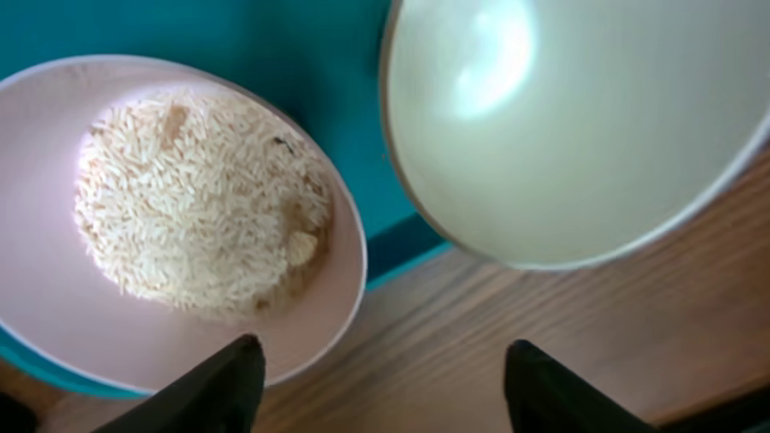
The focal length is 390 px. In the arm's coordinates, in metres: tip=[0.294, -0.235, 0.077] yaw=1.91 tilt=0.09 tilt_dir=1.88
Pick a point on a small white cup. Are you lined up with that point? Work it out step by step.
Small white cup: pixel (578, 132)
Spot straight below the gripper: (373, 267)
Gap right in the picture ≈ 0.056 m
Gap up in the picture ≈ 0.047 m
Picture right, in the arm's axes = (cos(yaw), sin(yaw)) = (cos(1.91), sin(1.91)) = (-0.333, 0.943)
Picture up, in the arm's axes = (-sin(yaw), cos(yaw)) = (-0.943, -0.333)
Move = gap right × picture right + gap up × picture up = 0.056 × (-0.333, 0.943) + 0.047 × (-0.943, -0.333) = (-0.063, 0.037) m
Target = tip + move = (0.294, -0.235) + (-0.063, 0.037) = (0.231, -0.198) m
Length of the move = √((-0.063)² + 0.037²) = 0.073 m
Lined up (within 0.02 m)? 0.073 ≥ 0.02, so no
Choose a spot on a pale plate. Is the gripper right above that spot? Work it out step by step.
Pale plate: pixel (327, 300)
Spot straight below the gripper: (373, 267)
Gap right in the picture ≈ -0.017 m
Gap up in the picture ≈ -0.021 m
Picture right, in the arm's axes = (cos(yaw), sin(yaw)) = (cos(1.91), sin(1.91)) = (-0.333, 0.943)
Picture up, in the arm's axes = (-sin(yaw), cos(yaw)) = (-0.943, -0.333)
Move = gap right × picture right + gap up × picture up = -0.017 × (-0.333, 0.943) + (-0.021) × (-0.943, -0.333) = (0.025, -0.009) m
Target = tip + move = (0.294, -0.235) + (0.025, -0.009) = (0.319, -0.244) m
Length of the move = √(0.025² + (-0.009)²) = 0.027 m
Lined up (within 0.02 m)? 0.027 ≥ 0.02, so no
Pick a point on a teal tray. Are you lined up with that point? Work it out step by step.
Teal tray: pixel (312, 60)
Spot straight below the gripper: (373, 267)
Gap right in the picture ≈ -0.020 m
Gap up in the picture ≈ 0.061 m
Picture right, in the arm's axes = (cos(yaw), sin(yaw)) = (cos(1.91), sin(1.91)) = (-0.333, 0.943)
Picture up, in the arm's axes = (-sin(yaw), cos(yaw)) = (-0.943, -0.333)
Move = gap right × picture right + gap up × picture up = -0.020 × (-0.333, 0.943) + 0.061 × (-0.943, -0.333) = (-0.051, -0.039) m
Target = tip + move = (0.294, -0.235) + (-0.051, -0.039) = (0.243, -0.274) m
Length of the move = √((-0.051)² + (-0.039)²) = 0.064 m
Lined up (within 0.02 m)? 0.064 ≥ 0.02, so no
